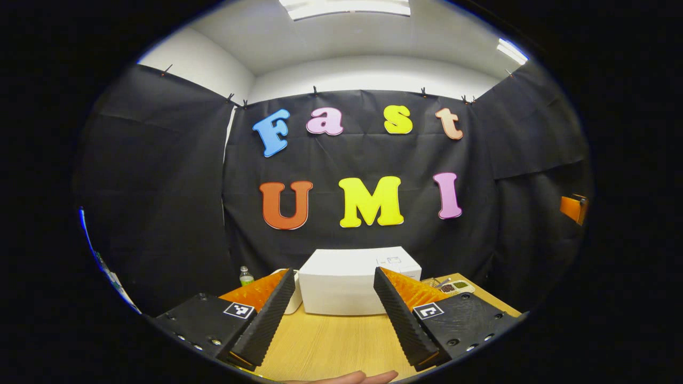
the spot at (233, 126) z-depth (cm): 95
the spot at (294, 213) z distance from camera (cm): 90
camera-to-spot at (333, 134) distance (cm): 95
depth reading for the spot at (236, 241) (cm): 87
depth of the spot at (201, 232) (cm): 68
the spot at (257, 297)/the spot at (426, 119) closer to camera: spot at (257, 297)
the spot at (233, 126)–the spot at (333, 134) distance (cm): 73
